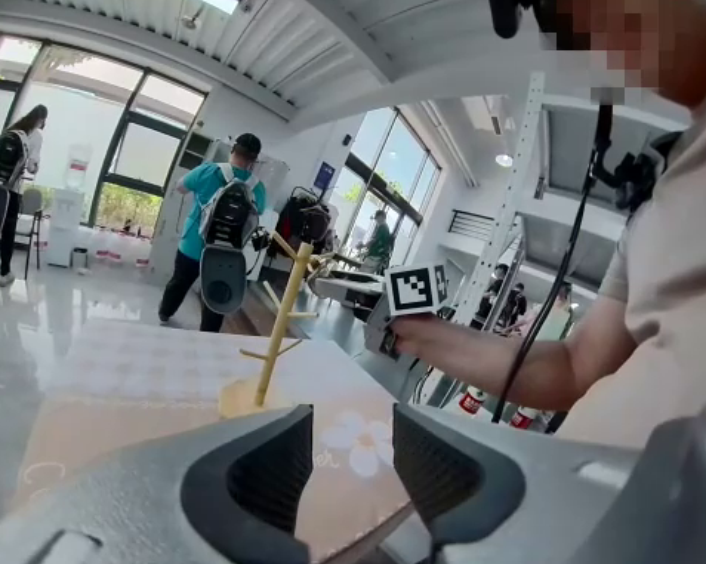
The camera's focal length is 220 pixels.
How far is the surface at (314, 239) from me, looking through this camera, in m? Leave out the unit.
3.216
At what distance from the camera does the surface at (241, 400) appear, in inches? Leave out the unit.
15.1
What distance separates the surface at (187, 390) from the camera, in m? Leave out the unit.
0.355
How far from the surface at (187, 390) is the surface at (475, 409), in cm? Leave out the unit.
97.3
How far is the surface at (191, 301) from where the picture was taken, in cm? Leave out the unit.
222.2
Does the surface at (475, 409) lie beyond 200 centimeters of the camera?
no
